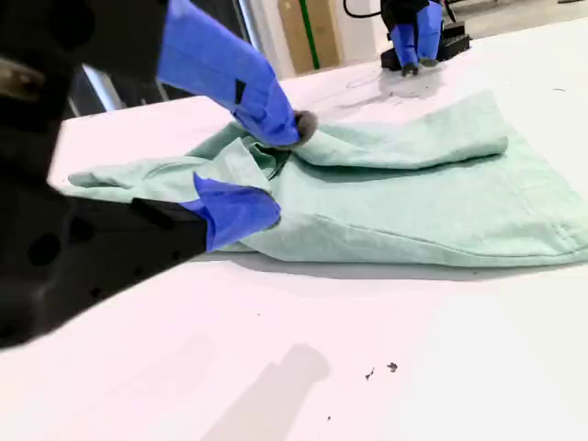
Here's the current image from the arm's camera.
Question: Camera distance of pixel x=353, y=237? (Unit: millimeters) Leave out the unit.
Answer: 259

